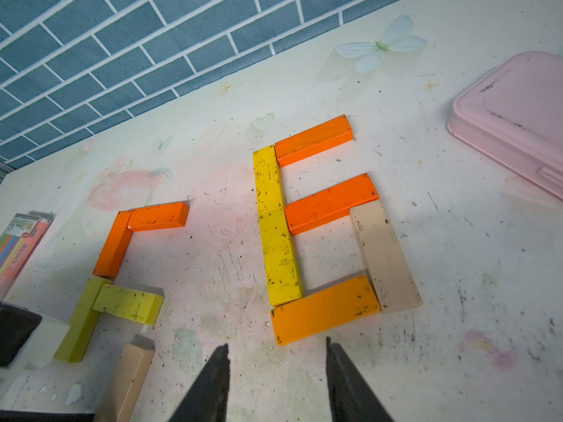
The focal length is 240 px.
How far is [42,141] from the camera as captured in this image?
22.08 inches

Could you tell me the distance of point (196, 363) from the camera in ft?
0.718

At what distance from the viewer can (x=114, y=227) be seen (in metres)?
0.330

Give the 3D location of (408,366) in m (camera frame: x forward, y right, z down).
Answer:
(0.173, 0.091, 0.105)

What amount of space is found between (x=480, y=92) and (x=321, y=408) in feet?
0.938

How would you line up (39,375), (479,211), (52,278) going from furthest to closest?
1. (52,278)
2. (39,375)
3. (479,211)

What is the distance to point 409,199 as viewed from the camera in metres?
0.230

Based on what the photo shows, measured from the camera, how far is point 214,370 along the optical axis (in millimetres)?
75

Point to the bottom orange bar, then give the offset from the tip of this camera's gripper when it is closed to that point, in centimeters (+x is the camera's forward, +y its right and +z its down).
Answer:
(325, 310), offset (10.1, 3.9, 2.3)

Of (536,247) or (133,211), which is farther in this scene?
(133,211)

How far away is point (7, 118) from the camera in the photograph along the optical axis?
1.673 feet

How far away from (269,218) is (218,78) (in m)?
0.362

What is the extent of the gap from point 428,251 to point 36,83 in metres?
0.716

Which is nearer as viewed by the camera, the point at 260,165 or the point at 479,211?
the point at 479,211

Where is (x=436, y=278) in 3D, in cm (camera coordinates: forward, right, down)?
(19.4, 12.3, 5.0)

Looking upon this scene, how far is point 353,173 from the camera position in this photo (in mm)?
263

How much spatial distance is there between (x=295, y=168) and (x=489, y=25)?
0.918 feet

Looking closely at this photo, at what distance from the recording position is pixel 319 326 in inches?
7.50
